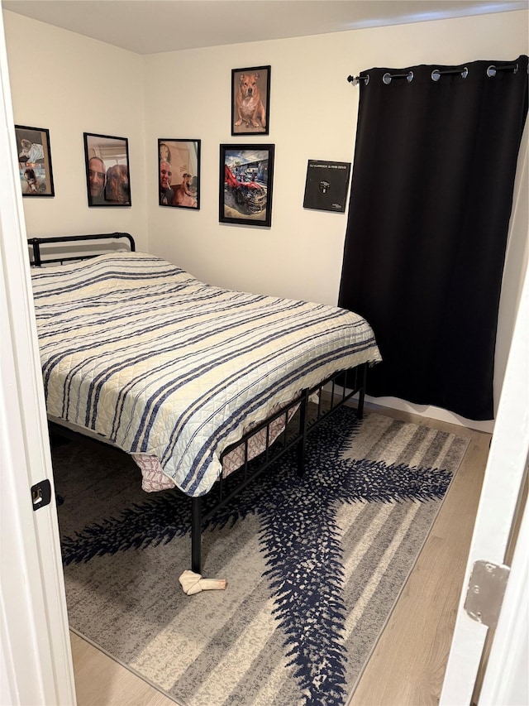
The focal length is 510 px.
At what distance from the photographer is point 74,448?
2.90 metres

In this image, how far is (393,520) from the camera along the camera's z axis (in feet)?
7.82

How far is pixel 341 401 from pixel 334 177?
1473 mm

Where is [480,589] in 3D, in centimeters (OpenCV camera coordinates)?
(30, 33, 71)

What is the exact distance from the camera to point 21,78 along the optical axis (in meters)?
3.16

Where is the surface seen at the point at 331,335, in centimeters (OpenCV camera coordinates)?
(37, -10, 279)

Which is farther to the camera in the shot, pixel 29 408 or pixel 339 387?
pixel 339 387

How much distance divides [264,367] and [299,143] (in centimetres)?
194

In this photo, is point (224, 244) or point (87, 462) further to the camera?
point (224, 244)

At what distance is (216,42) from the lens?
138 inches

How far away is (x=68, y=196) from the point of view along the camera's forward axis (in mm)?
3611

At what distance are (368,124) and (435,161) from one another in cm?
47

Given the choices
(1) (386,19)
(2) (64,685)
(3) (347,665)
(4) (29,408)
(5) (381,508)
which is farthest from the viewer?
(1) (386,19)

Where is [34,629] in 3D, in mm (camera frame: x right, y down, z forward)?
(-449, 539, 989)

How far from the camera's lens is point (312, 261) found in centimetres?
359

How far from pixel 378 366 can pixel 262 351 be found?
1321 millimetres

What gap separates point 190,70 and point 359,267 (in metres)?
1.96

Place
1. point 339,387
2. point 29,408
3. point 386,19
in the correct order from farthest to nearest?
point 339,387, point 386,19, point 29,408

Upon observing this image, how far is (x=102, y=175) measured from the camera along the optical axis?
3.81 m

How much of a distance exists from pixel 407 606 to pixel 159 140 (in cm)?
365

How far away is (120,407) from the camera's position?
1975mm

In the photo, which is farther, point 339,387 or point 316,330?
point 339,387

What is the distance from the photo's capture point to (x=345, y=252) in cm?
336
